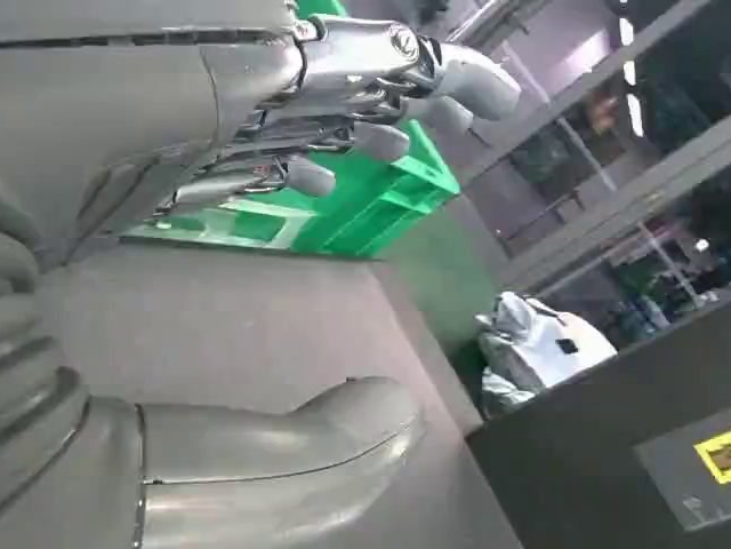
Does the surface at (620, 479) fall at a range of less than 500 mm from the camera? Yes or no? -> Yes.
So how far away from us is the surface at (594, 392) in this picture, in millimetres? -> 316 mm.
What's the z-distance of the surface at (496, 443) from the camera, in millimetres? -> 348 mm.
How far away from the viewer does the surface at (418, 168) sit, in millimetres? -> 348 mm.
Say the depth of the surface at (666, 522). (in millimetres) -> 292 mm.
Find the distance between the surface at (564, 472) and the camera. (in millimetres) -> 323 mm.
